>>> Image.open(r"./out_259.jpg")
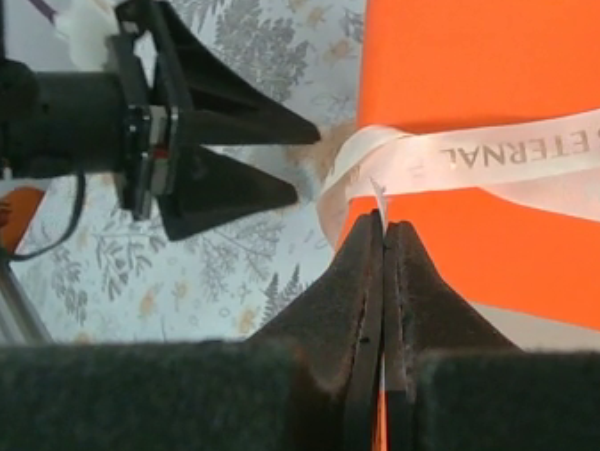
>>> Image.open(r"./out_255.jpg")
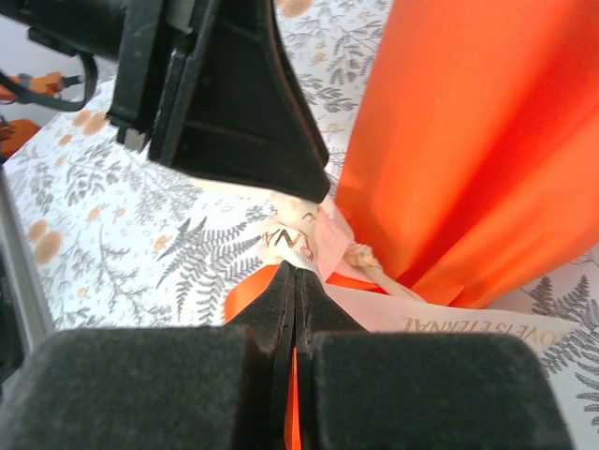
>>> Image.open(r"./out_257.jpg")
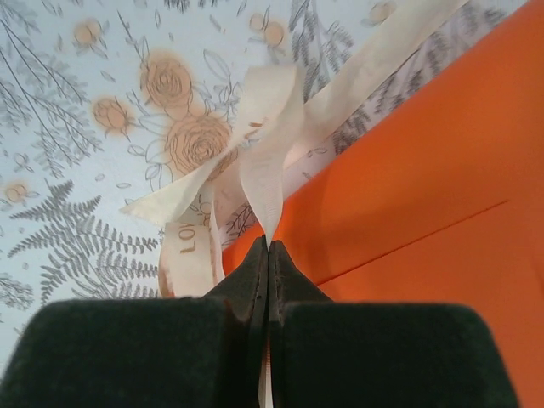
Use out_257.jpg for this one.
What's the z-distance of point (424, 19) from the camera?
18.8 centimetres
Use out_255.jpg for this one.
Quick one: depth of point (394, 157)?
21.9 centimetres
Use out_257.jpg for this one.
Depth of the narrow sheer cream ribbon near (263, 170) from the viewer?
16.0 centimetres
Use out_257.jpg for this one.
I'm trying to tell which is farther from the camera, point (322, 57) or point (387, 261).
point (322, 57)
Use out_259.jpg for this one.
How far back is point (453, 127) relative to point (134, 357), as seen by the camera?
27.3 centimetres
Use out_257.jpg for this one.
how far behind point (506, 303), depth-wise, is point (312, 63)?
5.3 centimetres
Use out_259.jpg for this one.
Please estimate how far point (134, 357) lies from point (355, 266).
7.9 centimetres
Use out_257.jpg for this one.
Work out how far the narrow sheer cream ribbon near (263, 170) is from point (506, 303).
12.0 centimetres
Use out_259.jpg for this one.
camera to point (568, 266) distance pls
26.1 centimetres
